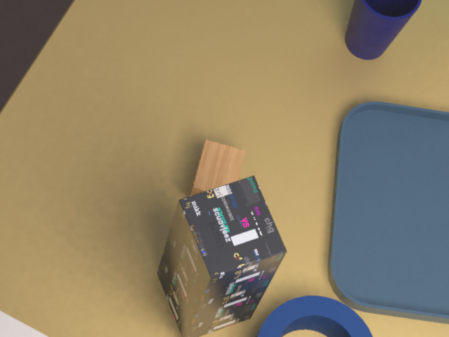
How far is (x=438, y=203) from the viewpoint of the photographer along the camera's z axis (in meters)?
1.398

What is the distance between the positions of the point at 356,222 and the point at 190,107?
206mm

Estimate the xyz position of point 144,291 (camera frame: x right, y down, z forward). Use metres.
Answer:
(-0.076, 0.118, 1.322)

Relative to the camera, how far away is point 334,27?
1.465 meters

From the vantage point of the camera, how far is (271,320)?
127.7 centimetres

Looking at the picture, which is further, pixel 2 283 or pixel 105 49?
pixel 105 49

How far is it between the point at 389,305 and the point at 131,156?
0.967 ft

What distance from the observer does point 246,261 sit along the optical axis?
1.139 m

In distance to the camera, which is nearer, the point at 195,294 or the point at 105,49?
the point at 195,294

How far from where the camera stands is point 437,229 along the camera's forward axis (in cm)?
138.7

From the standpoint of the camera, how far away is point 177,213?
117.0 cm

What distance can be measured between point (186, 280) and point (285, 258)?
0.166 m

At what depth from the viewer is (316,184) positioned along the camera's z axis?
1391 mm

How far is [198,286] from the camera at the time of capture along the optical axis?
1.180m

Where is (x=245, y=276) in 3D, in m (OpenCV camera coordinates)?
(0.018, 0.092, 1.172)

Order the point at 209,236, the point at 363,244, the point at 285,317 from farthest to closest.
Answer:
the point at 363,244, the point at 285,317, the point at 209,236

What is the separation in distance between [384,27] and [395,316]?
0.287 meters
